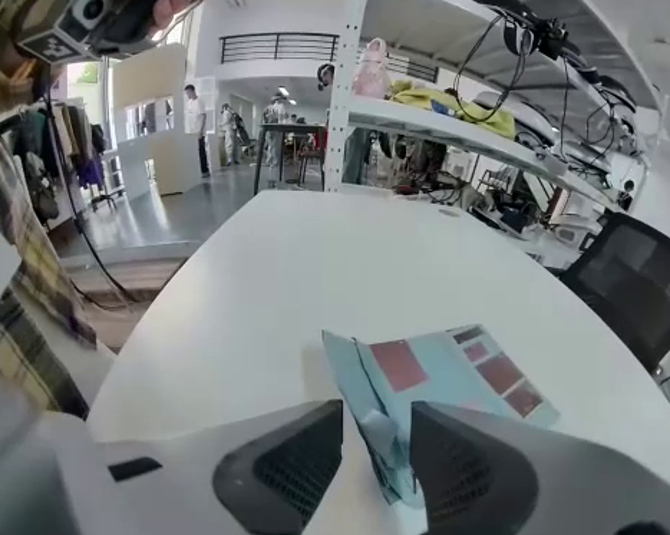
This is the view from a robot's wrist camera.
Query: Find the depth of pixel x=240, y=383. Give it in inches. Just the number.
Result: 5.3
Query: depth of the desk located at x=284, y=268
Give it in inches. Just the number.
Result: 10.2
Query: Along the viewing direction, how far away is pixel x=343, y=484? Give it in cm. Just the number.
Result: 7.9
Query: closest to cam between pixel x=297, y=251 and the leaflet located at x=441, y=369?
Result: leaflet located at x=441, y=369
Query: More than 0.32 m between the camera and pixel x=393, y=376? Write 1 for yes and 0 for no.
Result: 0
